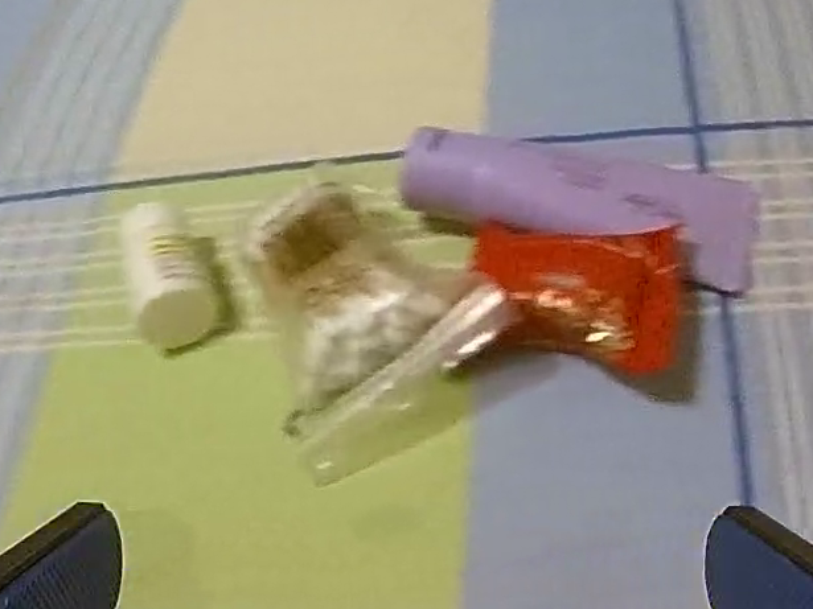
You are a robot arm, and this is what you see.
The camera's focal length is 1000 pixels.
Placing a thin print of this photo face up on a lightbox and looking down, which side would the red foil sachet seen at (603,299) appear on: right or left? Right
Suppose the image is rotated 180 degrees. Which of the lilac soft tube or the red foil sachet seen at (603,299) would end up nearer the bottom edge? The lilac soft tube
If sunlight bounced off a mirror at the small white cylinder seen at (163,268) and landed on the lilac soft tube, which way in the frame would the reflected light travel, right or left? Right
Treated as a south-up map, would the lilac soft tube lie to the north of the red foil sachet seen at (603,299)? No
In a mirror-image copy of this photo, is the lilac soft tube to the right or left of the small white cylinder seen at (163,268)? Left
If each half of the frame held a separate inventory, which half's inventory, right or left, would be missing the red foil sachet seen at (603,299)? Left
